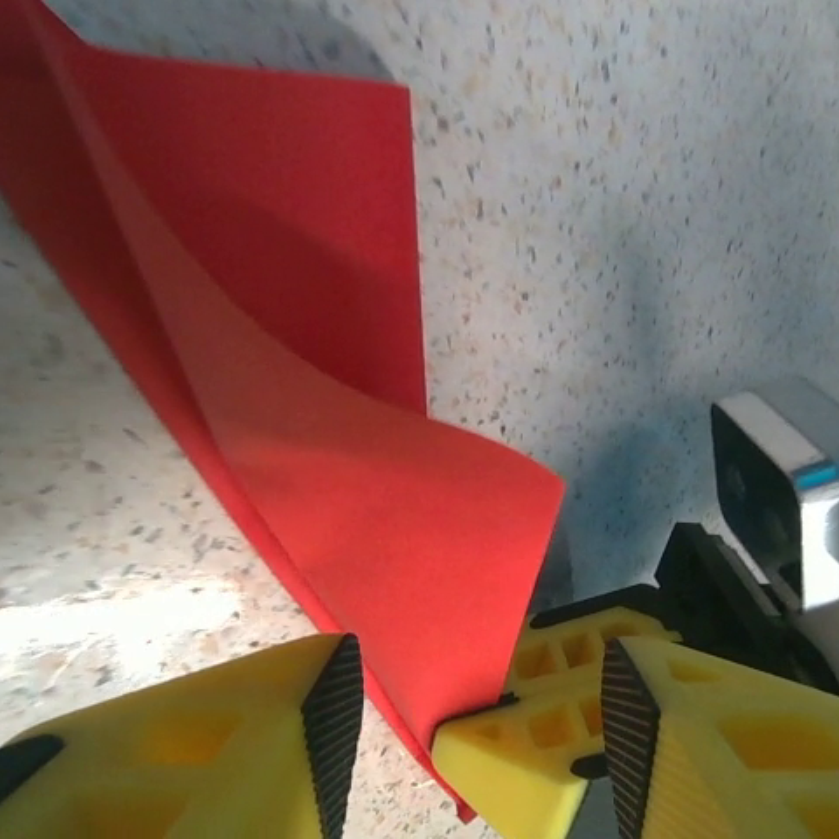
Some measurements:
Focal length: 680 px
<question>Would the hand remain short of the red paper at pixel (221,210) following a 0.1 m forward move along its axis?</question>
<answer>nope</answer>
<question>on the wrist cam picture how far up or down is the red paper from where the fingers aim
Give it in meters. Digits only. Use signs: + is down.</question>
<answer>-0.052</answer>
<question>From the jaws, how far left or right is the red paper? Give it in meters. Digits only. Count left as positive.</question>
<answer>0.044</answer>
